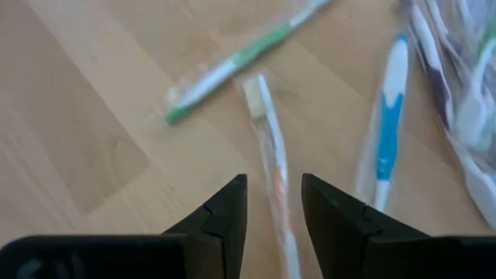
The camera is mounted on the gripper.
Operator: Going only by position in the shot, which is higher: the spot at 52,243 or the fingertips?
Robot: In the shot, the fingertips appear higher than the spot at 52,243.
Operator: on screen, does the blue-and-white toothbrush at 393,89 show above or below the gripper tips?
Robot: The blue-and-white toothbrush at 393,89 appears above the gripper tips in the image.
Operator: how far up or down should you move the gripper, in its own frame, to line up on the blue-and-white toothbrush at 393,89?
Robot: The gripper's vertical error to the blue-and-white toothbrush at 393,89, expressed in its own frame, is 1.1 in up.
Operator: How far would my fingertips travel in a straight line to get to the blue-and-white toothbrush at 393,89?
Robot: The separation between the fingertips and the blue-and-white toothbrush at 393,89 measures 4.7 in.
